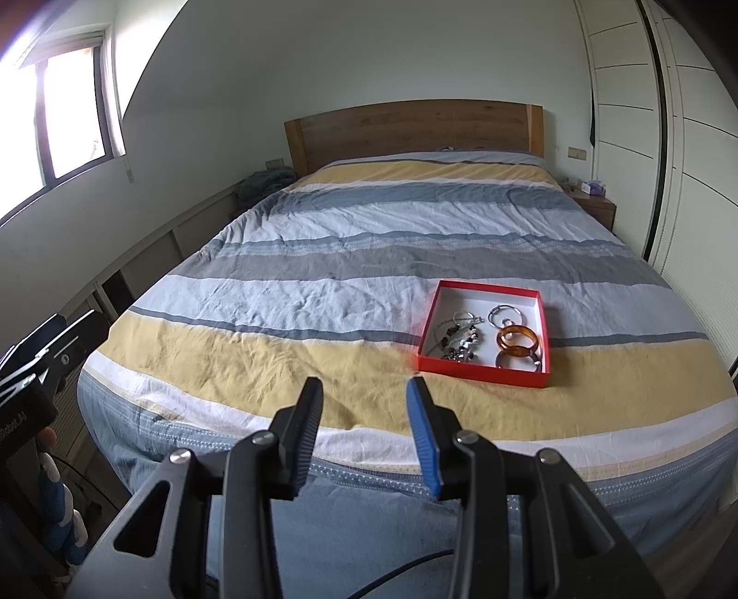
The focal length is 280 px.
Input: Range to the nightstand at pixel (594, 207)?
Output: Roughly 52.0 inches
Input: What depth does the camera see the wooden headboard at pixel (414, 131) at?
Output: Roughly 64.1 inches
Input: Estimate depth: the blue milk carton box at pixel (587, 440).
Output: No blue milk carton box visible
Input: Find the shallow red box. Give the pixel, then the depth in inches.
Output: (482, 371), 14.9 inches
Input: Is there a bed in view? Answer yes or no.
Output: Yes
